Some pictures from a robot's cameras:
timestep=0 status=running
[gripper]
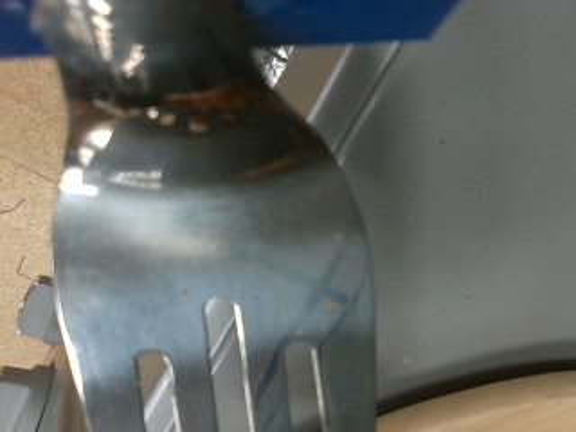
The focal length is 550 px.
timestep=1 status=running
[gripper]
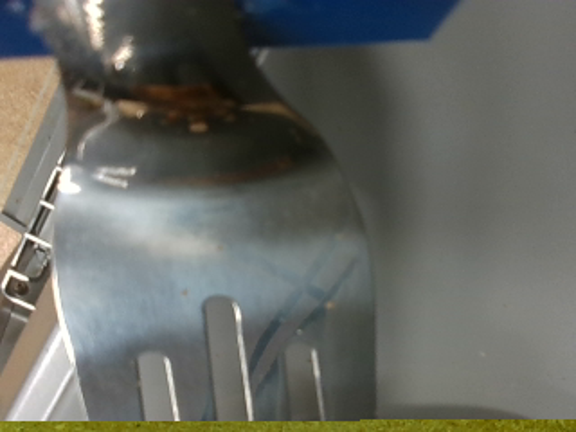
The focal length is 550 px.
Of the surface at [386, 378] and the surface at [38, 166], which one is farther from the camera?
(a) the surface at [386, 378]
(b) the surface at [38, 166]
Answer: (b)
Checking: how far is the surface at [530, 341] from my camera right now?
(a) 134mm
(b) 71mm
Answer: (a)
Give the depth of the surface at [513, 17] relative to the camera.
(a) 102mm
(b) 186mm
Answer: (a)
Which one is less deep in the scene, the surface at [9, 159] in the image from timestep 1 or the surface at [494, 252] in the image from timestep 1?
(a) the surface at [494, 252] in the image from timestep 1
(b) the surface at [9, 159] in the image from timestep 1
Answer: (a)
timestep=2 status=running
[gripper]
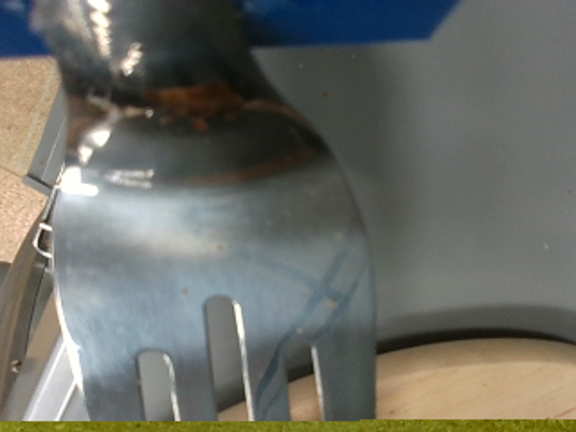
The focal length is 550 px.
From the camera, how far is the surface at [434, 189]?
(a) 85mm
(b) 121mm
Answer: (b)
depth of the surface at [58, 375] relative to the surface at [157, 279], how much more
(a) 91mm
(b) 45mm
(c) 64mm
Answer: (c)
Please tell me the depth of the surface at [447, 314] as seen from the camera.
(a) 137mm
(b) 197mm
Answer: (a)
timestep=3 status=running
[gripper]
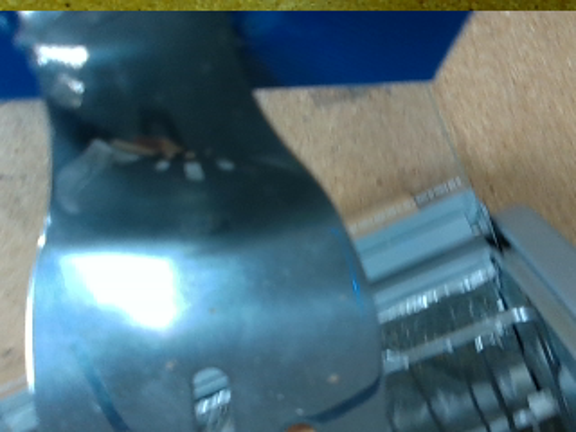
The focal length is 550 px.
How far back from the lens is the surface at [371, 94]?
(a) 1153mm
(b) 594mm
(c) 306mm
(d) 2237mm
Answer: (c)
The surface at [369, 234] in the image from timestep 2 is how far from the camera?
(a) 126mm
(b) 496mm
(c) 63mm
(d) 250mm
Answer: (a)
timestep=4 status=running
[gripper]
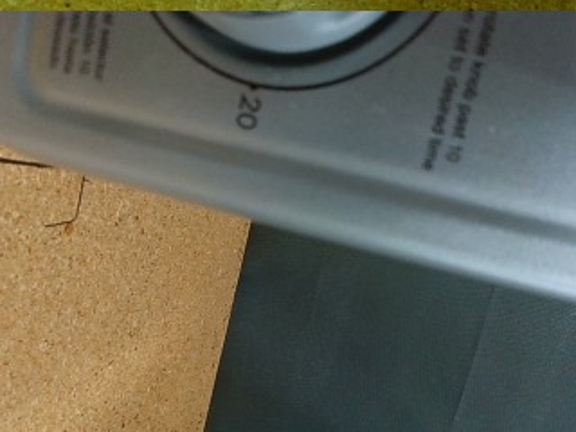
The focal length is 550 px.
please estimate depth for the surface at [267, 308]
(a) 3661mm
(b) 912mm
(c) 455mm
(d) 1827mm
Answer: (c)
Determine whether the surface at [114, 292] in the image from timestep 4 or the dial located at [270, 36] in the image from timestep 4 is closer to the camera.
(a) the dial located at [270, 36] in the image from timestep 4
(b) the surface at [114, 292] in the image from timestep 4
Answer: (a)
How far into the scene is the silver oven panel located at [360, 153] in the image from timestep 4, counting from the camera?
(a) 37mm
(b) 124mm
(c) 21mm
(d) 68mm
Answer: (d)
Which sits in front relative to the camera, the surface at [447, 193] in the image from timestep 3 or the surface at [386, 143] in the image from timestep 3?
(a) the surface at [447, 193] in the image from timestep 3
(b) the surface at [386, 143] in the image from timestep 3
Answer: (a)
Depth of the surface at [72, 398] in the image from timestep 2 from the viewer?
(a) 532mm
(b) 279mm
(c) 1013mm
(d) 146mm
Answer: (d)
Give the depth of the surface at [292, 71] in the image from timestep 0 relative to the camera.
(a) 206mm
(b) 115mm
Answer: (b)
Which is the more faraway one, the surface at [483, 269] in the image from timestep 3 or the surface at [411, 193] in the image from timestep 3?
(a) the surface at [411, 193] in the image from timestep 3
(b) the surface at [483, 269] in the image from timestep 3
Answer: (a)
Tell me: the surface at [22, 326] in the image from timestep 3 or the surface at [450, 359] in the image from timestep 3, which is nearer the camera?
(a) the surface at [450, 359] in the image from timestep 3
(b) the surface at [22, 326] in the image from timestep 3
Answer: (a)
